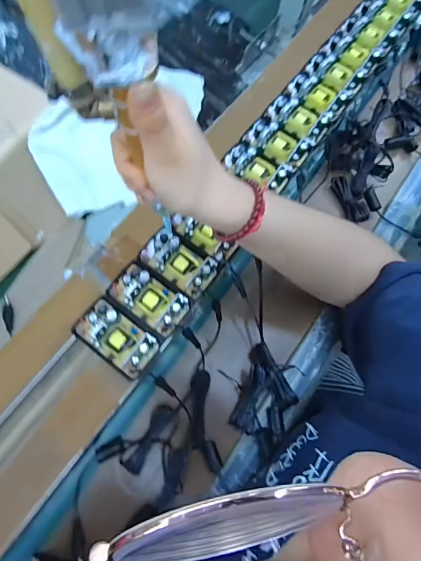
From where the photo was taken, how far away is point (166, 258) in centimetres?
36.7

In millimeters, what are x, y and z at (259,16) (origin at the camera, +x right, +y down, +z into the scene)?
(81, -440, 572)

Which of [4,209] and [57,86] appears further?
[4,209]

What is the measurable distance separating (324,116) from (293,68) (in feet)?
0.346

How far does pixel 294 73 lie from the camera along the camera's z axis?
481 mm

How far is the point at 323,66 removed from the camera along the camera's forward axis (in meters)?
0.472

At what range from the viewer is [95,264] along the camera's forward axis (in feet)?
1.252

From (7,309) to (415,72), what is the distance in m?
0.676

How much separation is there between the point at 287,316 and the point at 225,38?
1.507ft

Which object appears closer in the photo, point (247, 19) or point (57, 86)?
point (57, 86)

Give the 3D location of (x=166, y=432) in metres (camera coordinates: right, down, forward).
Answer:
(-0.046, 0.154, 0.383)

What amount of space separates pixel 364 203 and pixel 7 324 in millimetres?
463

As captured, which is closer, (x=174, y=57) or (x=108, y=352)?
(x=108, y=352)

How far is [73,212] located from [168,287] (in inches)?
6.70

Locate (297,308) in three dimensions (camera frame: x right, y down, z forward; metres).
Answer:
(0.134, 0.042, 0.575)

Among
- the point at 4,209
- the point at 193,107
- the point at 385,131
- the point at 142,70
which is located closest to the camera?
the point at 142,70

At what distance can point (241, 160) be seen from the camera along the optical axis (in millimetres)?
412

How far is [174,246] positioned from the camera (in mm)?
375

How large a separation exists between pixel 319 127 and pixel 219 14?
31.7 cm

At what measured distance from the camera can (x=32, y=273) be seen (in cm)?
41.9

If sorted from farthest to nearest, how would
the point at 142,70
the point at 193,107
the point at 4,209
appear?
the point at 193,107, the point at 4,209, the point at 142,70

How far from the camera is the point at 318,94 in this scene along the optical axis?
0.453 metres

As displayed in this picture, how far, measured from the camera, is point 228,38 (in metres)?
0.565
